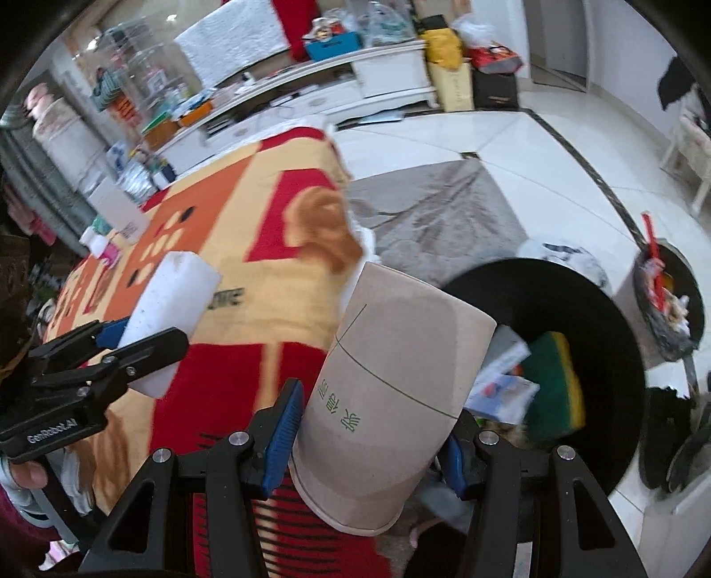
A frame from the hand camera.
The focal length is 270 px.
Measured from the camera, the black bin at (578, 320) is 183mm away.
Looking through the camera, the grey rug at (445, 214) is about 845mm away.
The distance from the camera to pixel (266, 86) is 1138mm.
The direct distance between pixel (215, 347) and the black bin at (578, 320) works out to 310mm.
Pixel (267, 537) lies at roughly 125mm from the camera.
